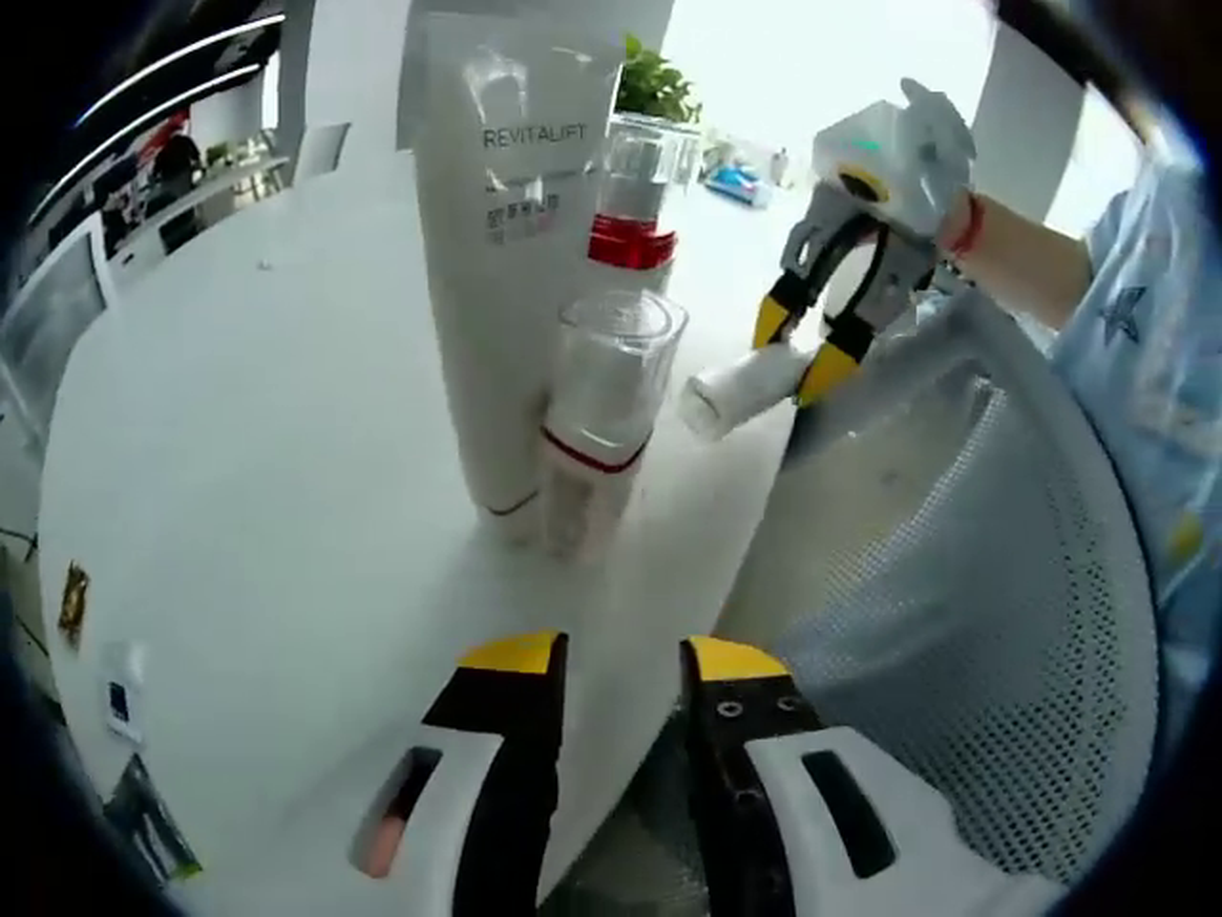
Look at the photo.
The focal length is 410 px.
**Question:** Suppose the image is rotated so its left edge becomes the top edge. Would the tall white REVITALIFT tube @ (527,167) be above or below the small white tube @ (722,396)?
A) above B) below
**Answer:** A)

**Question:** If the photo is cropped starting at the lower edge, would the tall white REVITALIFT tube @ (527,167) be removed before the small white tube @ (722,396)?
A) yes B) no
**Answer:** B)

**Question:** If this photo were mirrored left-to-right, would the small white tube @ (722,396) then appear to the left of the tall white REVITALIFT tube @ (527,167)?
A) no B) yes
**Answer:** B)

